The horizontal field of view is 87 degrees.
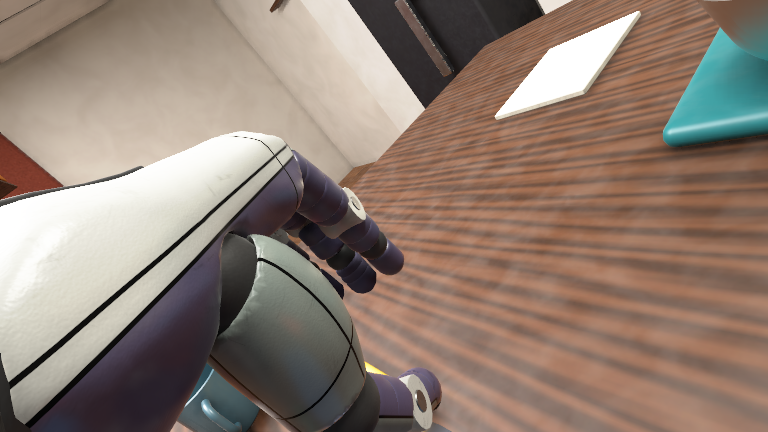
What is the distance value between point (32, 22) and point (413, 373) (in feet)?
15.554

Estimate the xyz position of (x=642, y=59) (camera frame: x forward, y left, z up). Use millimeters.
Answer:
(649, -413, 250)

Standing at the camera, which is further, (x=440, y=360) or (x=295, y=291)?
(x=440, y=360)

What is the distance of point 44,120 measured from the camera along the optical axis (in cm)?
374.7

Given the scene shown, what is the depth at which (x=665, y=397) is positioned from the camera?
0.275 meters

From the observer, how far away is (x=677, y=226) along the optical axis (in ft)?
1.217

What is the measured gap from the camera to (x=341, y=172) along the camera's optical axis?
5290 millimetres

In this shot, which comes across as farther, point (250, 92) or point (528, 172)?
point (250, 92)

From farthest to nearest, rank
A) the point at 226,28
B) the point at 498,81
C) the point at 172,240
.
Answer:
the point at 226,28, the point at 498,81, the point at 172,240

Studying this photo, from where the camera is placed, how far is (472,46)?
213.6 cm

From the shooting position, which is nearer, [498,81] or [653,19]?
[653,19]

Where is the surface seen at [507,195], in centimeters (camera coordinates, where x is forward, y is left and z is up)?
(60.2, -18.3, 3.0)

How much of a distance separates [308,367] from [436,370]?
14.78 inches

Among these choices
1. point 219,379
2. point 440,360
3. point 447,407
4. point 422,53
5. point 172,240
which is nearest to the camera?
point 172,240

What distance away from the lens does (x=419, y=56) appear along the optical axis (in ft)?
7.956

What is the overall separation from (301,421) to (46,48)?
507.4cm

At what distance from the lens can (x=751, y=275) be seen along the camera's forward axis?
29.8 cm

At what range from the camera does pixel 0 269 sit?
0.164ft

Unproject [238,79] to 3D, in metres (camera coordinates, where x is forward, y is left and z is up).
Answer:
(4.647, 1.664, 1.562)

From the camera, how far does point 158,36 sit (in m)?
4.240

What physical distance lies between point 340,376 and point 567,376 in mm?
303

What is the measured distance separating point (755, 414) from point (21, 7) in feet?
14.984

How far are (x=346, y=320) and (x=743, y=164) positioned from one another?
448mm
